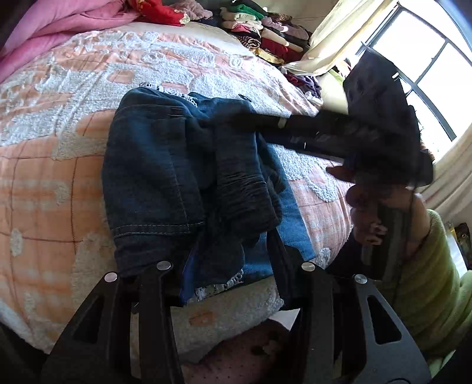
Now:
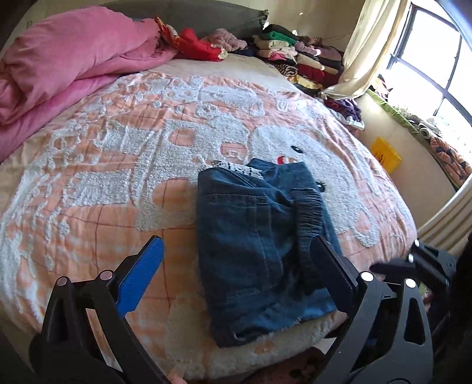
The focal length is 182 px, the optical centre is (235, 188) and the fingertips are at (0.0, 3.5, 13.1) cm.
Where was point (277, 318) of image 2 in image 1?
[203, 271]
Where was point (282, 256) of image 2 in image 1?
[200, 187]
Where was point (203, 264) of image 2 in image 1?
[105, 191]
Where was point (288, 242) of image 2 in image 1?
[209, 172]
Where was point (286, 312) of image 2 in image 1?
[216, 264]
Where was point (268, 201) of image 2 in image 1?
[184, 113]
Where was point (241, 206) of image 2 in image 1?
[151, 119]
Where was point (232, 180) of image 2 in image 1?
[146, 92]
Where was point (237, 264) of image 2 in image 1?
[144, 190]
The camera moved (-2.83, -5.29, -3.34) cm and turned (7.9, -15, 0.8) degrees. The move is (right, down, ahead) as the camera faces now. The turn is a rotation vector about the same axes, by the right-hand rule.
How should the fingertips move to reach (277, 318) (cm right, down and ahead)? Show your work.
Same point in image 1: (203, 271)
Lens distortion: too large to triangulate
Depth by eye ≈ 12.4 cm
Right of the camera ≈ 3.6 cm
Down from the camera ≈ 11.1 cm
From the fingertips = (right, down, depth) - fingertips = (3.6, 11.1, 12.4) - (0.0, 3.5, 13.1) = (3.6, 7.6, -0.7) cm
Between the fingers? no
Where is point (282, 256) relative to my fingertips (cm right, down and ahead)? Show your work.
Same point in image 1: (200, 187)
Lens distortion: too large to triangulate
Depth by eye ≈ 15.8 cm
Right of the camera ≈ 4.4 cm
Down from the camera ≈ 6.3 cm
From the fingertips = (right, down, depth) - fingertips = (4.4, 6.3, 15.8) - (0.0, 3.5, 13.1) = (4.4, 2.8, 2.7) cm
Between the fingers? no
